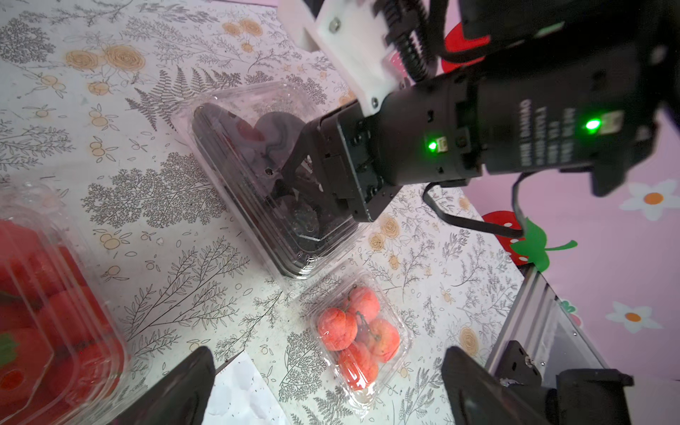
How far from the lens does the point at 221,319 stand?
0.755 ft

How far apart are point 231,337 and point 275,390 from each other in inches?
2.49

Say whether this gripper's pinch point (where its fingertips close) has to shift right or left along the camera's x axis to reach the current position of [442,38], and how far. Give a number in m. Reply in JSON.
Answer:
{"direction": "right", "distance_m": 0.055}

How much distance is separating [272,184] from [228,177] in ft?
0.142

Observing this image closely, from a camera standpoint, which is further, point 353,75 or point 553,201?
point 553,201

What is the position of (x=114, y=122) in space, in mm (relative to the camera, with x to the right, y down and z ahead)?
(-235, -99, 257)

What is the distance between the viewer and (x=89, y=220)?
0.215 meters

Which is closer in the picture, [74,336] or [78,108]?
[74,336]

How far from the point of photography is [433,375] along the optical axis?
30.6 centimetres

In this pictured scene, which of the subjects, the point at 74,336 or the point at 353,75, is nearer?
the point at 353,75

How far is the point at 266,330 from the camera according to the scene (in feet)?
0.799

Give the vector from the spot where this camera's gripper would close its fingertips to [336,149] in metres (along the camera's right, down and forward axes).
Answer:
(0.003, -0.092, 0.054)

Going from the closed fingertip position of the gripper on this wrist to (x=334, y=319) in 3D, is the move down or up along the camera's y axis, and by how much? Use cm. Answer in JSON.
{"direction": "down", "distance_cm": 4.4}

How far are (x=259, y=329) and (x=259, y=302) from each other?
0.078 feet

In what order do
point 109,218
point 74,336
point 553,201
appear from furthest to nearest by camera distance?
point 553,201 → point 109,218 → point 74,336

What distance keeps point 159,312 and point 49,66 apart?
10.76 inches

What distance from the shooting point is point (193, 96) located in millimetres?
309

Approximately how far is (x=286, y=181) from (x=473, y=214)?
431 millimetres

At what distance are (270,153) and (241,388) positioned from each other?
0.205 metres

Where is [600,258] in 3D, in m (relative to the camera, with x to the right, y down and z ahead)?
(0.484, 0.063, 0.427)

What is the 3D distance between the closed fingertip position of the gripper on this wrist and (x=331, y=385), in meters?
0.191

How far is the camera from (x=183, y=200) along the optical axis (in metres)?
0.256

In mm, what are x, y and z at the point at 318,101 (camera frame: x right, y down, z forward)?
(-24, -193, 411)

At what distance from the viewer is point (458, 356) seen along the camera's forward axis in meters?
0.085

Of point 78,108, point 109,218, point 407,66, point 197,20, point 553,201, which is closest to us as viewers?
point 407,66

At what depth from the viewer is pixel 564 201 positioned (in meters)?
0.433

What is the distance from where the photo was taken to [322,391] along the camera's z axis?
0.244 meters
